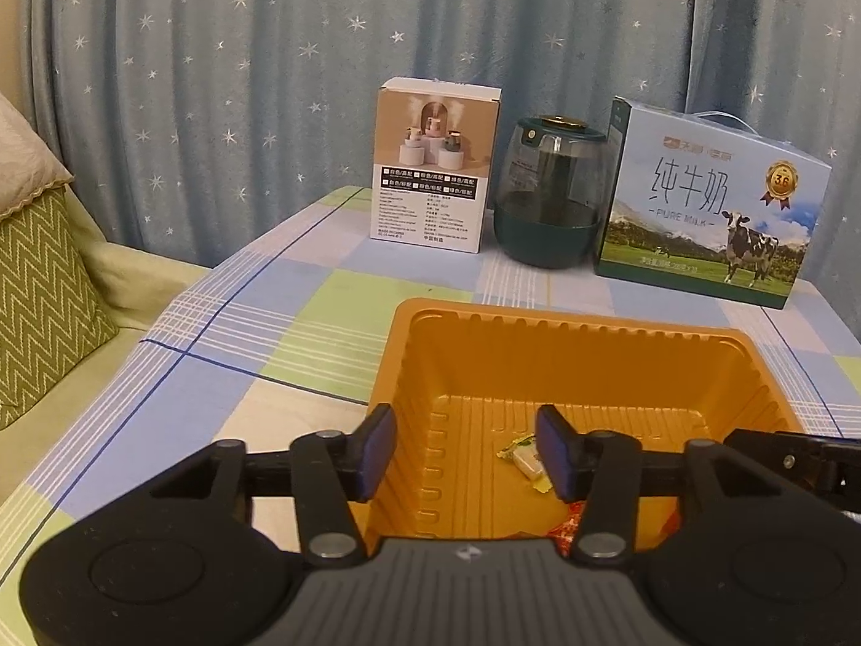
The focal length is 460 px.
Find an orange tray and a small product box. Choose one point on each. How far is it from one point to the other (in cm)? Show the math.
Orange tray: at (464, 374), depth ≈ 32.3 cm
Small product box: at (433, 136), depth ≈ 47.4 cm
Offset in the image plane ≈ 23.3 cm
Depth offset = 47.4 − 32.3 = 15.1 cm
Total distance = √(offset in the image plane² + depth offset²) = √(23.3² + 15.1²) = 27.8 cm
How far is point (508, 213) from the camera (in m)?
0.51
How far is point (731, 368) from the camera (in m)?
0.31
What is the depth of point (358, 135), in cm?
70.8
